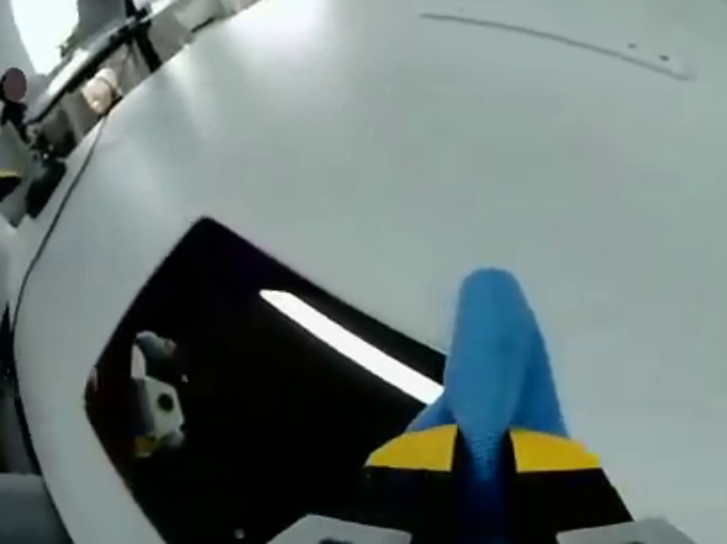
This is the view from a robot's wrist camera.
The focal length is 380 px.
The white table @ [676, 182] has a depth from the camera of 16.1 centimetres.
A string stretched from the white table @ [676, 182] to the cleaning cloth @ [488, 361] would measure 16.9 centimetres.
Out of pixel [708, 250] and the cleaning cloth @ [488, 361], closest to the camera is the cleaning cloth @ [488, 361].
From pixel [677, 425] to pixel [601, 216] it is 11.2 centimetres.
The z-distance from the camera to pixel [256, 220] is 22.7 centimetres.
